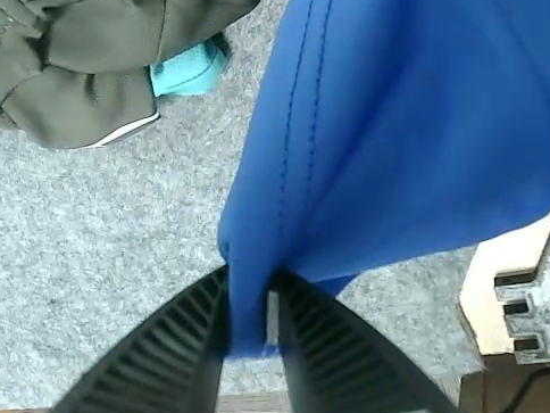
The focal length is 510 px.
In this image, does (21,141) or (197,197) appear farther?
(21,141)

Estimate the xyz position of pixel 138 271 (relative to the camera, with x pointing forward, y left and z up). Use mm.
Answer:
(275, 72, -34)

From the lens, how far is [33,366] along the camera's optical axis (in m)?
0.349

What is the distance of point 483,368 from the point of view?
0.729 ft

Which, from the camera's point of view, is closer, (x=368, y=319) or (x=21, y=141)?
(x=368, y=319)

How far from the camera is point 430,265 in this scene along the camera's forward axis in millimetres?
211

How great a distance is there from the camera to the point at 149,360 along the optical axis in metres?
0.096

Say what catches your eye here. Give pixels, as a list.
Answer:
- blue shirt (436, 104)

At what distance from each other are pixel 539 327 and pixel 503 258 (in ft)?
0.106

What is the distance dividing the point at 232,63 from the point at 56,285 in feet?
0.594

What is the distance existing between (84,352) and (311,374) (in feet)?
0.870

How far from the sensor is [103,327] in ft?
0.995

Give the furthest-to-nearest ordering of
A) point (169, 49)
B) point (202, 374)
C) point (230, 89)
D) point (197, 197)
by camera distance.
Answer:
point (197, 197), point (230, 89), point (169, 49), point (202, 374)

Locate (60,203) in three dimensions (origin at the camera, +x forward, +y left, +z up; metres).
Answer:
(0.277, 0.114, 0.002)

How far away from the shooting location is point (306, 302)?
11.5 centimetres

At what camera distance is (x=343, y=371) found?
92 mm

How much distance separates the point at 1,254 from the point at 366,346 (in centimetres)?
28.3

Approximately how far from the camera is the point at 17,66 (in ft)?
0.610
